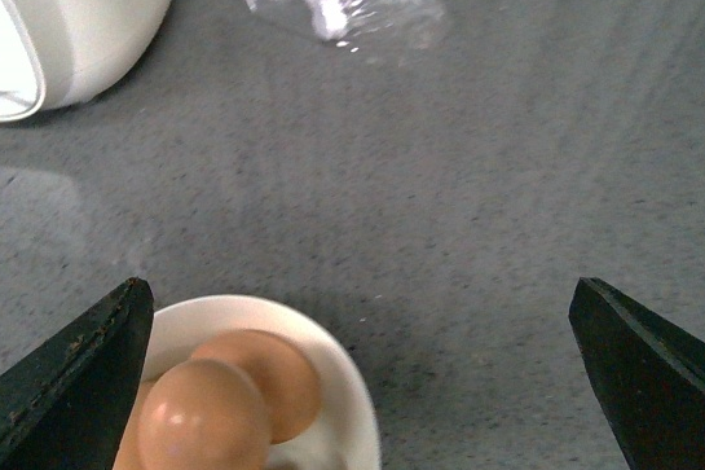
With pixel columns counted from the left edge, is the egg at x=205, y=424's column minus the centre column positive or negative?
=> Negative.
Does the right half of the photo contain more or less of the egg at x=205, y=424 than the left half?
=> Less.
